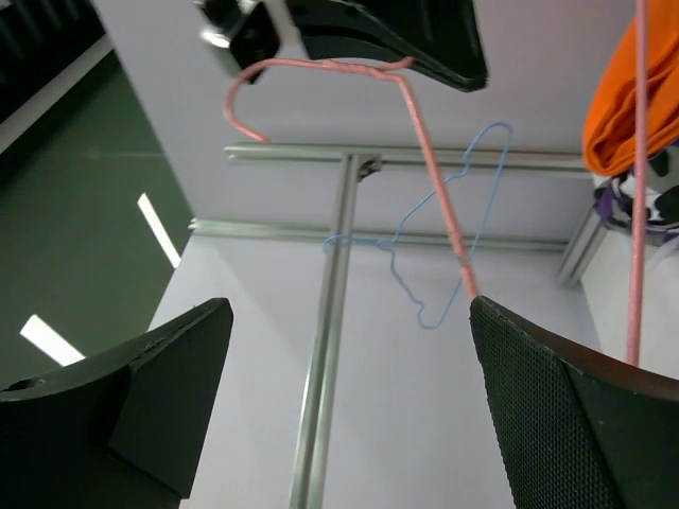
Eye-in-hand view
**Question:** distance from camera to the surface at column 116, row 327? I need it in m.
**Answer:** It's roughly 2.319 m from the lens.

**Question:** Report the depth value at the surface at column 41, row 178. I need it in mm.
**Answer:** Close to 2184 mm.

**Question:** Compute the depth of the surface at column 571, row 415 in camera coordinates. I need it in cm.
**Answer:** 8.1 cm, roughly.

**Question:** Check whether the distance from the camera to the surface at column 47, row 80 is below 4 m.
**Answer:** Yes.

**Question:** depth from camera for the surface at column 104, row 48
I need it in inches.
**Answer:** Maybe 115.7 in.

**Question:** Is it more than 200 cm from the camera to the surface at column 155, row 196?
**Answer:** Yes.

